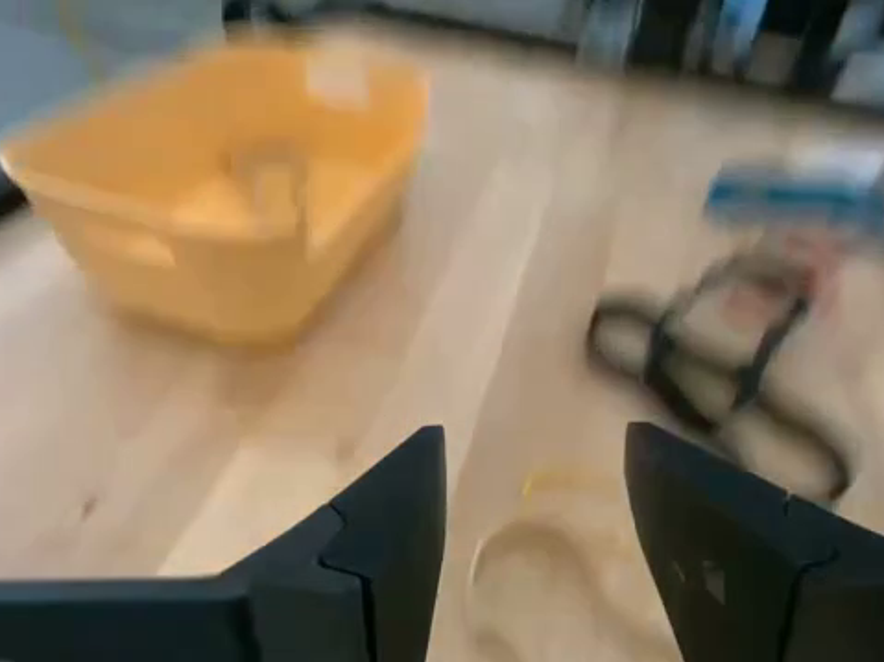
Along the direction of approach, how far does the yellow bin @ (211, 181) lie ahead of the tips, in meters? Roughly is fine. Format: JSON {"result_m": 0.30}
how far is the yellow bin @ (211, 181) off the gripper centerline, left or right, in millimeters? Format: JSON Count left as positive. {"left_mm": 182}
